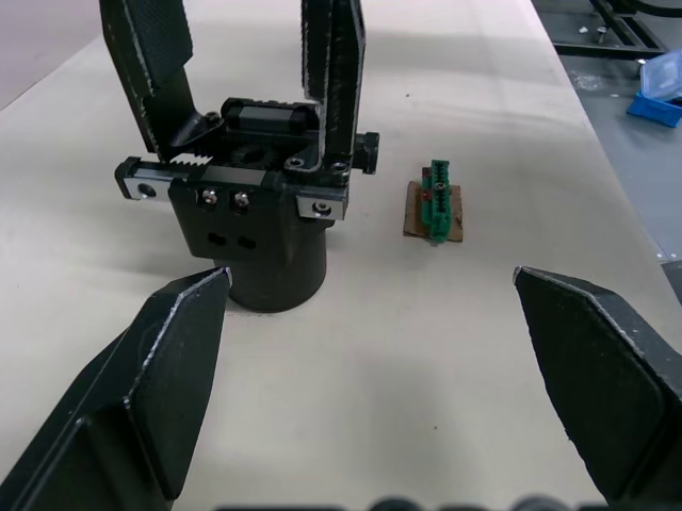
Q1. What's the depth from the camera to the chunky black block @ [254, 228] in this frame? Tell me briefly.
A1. Approximately 12.3 cm.

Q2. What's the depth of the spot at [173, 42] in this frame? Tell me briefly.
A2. Approximately 11.8 cm.

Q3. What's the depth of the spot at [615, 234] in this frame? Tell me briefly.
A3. Approximately 19.7 cm.

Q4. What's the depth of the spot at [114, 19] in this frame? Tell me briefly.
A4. Approximately 9.9 cm.

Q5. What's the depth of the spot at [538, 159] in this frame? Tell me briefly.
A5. Approximately 23.7 cm.

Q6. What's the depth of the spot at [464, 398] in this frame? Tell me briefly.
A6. Approximately 14.4 cm.

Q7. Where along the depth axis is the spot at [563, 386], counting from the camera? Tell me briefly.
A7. The spot at [563, 386] sits about 8.1 cm away.

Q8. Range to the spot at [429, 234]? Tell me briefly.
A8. 19.3 cm, roughly.

